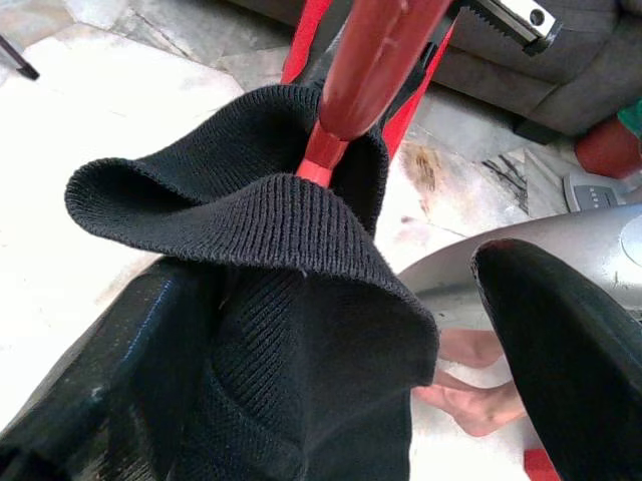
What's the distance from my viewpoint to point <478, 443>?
About 84.4 centimetres.
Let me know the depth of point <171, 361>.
About 6.8 centimetres.
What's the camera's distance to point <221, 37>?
About 110.8 centimetres.
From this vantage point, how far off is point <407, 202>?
About 108.3 centimetres.
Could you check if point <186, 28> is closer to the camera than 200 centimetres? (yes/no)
Yes.
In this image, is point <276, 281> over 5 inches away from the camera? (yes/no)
No.
